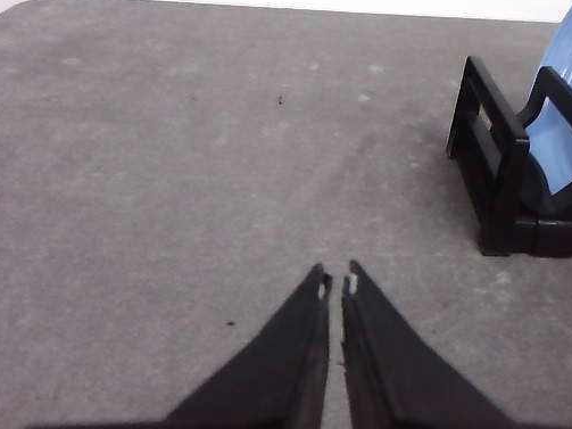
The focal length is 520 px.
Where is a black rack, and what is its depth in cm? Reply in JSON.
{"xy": [524, 219], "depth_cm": 30.7}
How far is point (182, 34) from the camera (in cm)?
60.7
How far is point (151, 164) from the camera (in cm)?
37.2
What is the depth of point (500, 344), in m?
0.255
